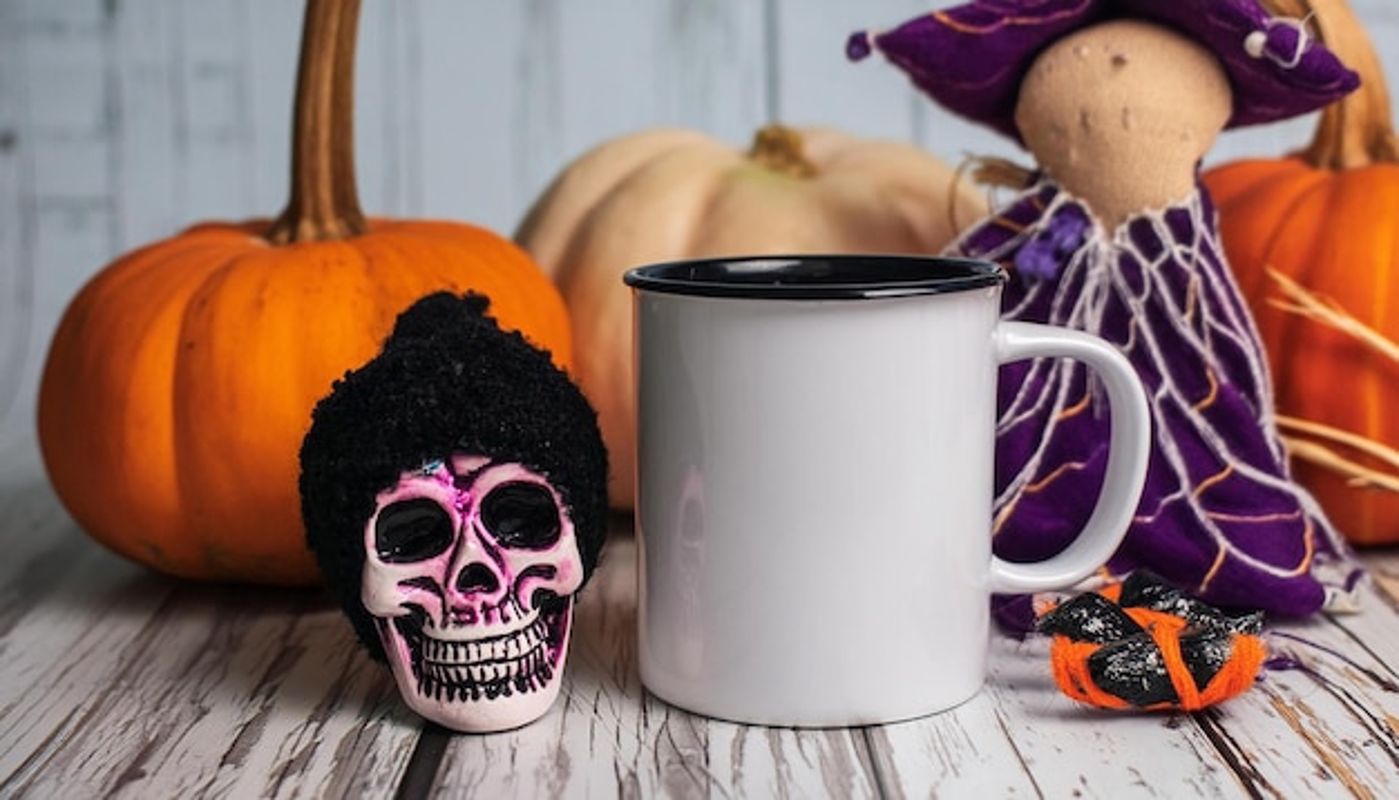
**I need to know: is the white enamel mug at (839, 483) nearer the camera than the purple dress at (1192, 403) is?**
Yes

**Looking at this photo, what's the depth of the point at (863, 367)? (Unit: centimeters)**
Roughly 51.3 centimeters.

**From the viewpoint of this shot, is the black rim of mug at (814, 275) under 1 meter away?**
Yes

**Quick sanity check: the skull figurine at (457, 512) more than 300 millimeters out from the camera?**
Yes

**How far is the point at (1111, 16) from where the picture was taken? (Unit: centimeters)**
Close to 63.0 centimeters.

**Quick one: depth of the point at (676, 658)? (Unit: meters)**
Looks like 0.538 meters.

